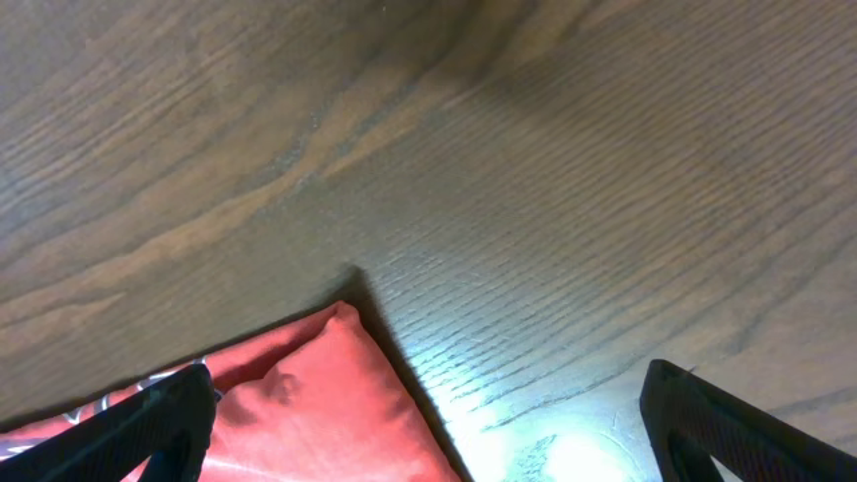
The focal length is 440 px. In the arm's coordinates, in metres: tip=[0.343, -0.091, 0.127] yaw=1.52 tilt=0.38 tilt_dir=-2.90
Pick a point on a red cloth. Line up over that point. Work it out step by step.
Red cloth: pixel (319, 421)
Where the gripper would land: (454, 287)
Error right in the picture ~ -0.072 m
Error up in the picture ~ -0.076 m
Picture right, in the arm's axes = (cos(yaw), sin(yaw)) = (cos(1.52), sin(1.52)) = (0.051, 0.999)
Picture up, in the arm's axes = (-sin(yaw), cos(yaw)) = (-0.999, 0.051)
Move = error right * picture right + error up * picture up = -0.072 * (0.051, 0.999) + (-0.076) * (-0.999, 0.051) = (0.072, -0.076) m
Goal = tip + move = (0.343, -0.091) + (0.072, -0.076) = (0.415, -0.167) m
Distance to move = sqrt(0.072**2 + (-0.076)**2) = 0.105 m
Already lined up (within 0.02 m)? 0.105 >= 0.02, so no
